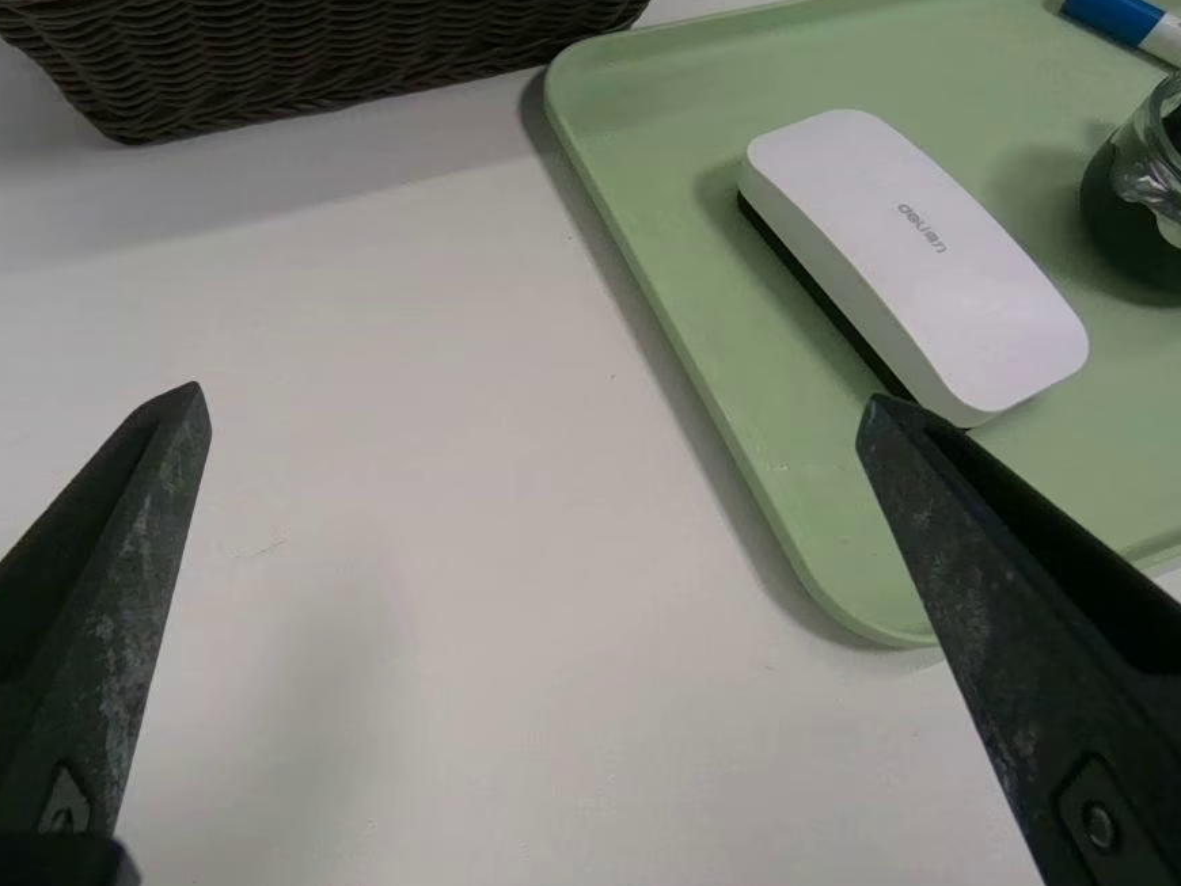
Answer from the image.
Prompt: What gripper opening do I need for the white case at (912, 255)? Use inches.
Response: 2.5 inches.

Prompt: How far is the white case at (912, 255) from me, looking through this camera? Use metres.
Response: 0.287 metres.

